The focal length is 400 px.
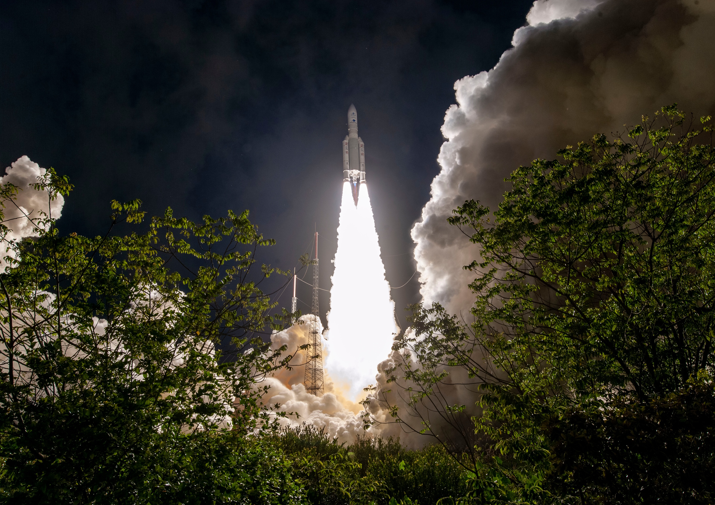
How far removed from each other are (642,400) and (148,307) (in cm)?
1120

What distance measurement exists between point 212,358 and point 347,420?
35.9m

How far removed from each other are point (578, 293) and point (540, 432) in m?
9.31

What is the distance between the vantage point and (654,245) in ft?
43.2

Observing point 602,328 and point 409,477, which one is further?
point 409,477

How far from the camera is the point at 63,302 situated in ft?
26.9

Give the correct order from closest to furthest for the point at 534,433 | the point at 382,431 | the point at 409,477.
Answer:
the point at 534,433, the point at 409,477, the point at 382,431

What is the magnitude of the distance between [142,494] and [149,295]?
4.78 metres

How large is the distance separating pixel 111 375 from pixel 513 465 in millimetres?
14900

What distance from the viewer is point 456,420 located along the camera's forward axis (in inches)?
542

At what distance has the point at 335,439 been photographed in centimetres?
2733

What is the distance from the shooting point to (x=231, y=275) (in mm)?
10307

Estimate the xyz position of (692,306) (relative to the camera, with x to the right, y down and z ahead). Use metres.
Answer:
(9.00, 1.46, 10.76)

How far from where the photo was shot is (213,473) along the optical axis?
7.57 m

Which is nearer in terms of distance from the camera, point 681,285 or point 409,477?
point 681,285

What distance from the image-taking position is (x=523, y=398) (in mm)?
9641

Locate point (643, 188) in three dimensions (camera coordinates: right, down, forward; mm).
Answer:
(8338, -1863, 11697)

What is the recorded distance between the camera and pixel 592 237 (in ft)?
41.3

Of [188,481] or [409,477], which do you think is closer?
[188,481]

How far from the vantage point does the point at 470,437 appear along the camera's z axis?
1140 inches

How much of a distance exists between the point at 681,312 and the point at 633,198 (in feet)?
11.7

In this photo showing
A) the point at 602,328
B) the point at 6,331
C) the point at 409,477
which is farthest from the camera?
the point at 409,477

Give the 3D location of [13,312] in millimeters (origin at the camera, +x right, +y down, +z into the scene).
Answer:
(-7337, 1288, 8561)
